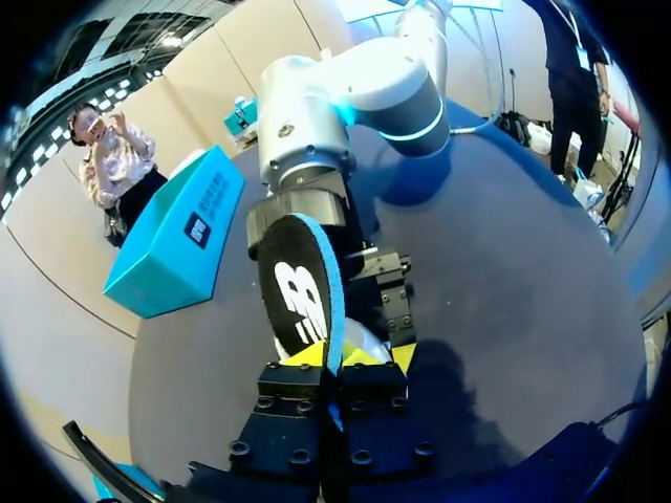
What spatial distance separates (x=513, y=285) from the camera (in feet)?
0.60

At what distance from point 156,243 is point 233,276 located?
0.14 metres

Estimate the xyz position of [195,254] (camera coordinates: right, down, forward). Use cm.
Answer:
(-23.6, -0.4, 32.7)

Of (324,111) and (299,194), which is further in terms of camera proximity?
(324,111)

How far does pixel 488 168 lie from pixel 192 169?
690 mm

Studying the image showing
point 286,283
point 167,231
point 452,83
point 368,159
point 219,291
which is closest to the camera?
point 286,283

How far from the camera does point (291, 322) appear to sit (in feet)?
0.41

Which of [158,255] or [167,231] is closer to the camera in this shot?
[158,255]

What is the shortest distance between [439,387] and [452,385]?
1.2 cm

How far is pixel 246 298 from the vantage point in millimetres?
308

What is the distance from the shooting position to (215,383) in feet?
0.79

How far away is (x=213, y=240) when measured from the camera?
0.38m

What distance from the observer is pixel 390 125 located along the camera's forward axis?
8.09 inches

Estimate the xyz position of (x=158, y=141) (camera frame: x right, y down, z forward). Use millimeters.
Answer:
(-1974, -1293, 1662)

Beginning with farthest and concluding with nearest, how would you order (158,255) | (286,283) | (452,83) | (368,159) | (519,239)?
(452,83)
(368,159)
(158,255)
(519,239)
(286,283)

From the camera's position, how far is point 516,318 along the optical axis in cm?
16.3

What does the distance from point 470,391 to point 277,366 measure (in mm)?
179

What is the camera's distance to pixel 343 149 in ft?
0.59

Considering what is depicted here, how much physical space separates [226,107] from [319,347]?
2450mm

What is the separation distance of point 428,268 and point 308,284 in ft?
0.56

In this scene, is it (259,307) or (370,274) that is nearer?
(370,274)

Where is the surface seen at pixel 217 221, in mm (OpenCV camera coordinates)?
(-238, -71, 407)

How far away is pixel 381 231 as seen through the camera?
290 millimetres
